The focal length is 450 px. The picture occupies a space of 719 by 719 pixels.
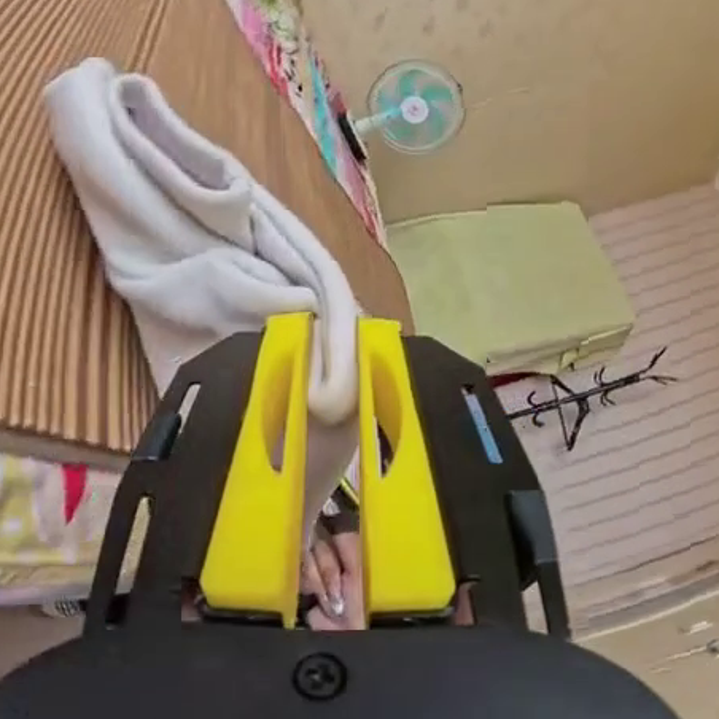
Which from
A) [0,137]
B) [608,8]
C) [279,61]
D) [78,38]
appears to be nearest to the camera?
[0,137]

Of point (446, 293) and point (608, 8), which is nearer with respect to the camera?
point (608, 8)

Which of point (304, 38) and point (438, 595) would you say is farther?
point (304, 38)

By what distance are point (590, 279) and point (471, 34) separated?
1381mm

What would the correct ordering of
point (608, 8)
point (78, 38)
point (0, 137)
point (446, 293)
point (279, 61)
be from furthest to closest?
point (446, 293), point (608, 8), point (279, 61), point (78, 38), point (0, 137)

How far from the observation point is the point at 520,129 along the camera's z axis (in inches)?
73.07

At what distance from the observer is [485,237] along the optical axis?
7.566 ft

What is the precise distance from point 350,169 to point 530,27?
96.4cm

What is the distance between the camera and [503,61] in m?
1.499

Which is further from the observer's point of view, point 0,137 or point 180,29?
point 180,29

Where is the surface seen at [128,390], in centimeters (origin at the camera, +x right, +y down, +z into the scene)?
(-13.5, 2.0, 24.2)

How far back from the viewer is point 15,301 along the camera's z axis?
179 millimetres

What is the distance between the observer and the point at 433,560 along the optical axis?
0.229ft

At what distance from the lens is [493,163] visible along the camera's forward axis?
2048mm

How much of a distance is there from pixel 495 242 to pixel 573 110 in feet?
2.613

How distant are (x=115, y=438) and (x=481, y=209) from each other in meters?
2.453

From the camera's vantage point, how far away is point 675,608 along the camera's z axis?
135.4 cm

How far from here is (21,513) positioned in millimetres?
165

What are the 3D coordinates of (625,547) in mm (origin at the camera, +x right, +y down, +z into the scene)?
(1474, 1056, 2128)

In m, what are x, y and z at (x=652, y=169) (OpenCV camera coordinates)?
(1.776, -1.104, 2.210)

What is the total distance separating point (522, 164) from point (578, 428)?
143.9 centimetres

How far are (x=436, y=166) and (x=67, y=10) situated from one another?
1.996 metres

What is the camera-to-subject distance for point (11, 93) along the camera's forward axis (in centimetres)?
18.6
